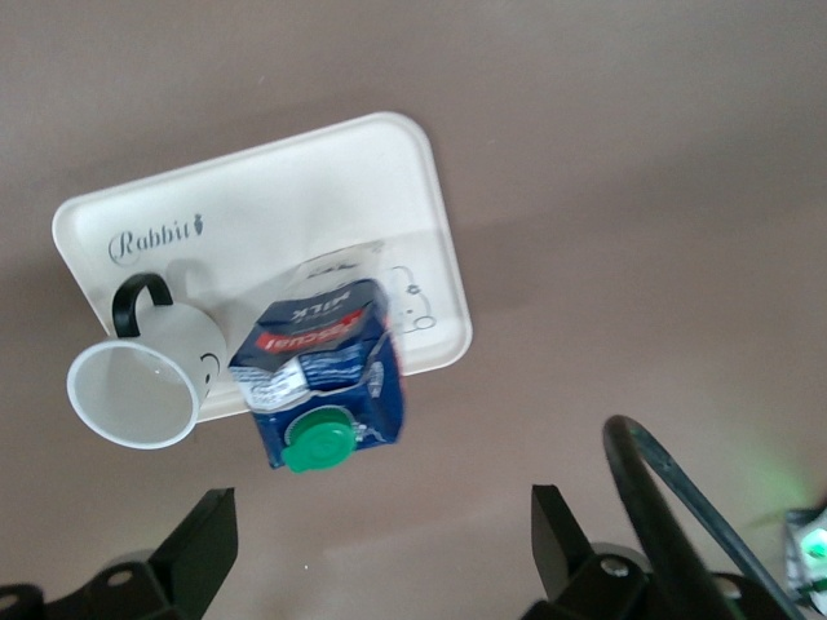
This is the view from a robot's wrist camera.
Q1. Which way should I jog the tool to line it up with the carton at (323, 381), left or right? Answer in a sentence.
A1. Relative to my fingers, the carton at (323, 381) is on my left.

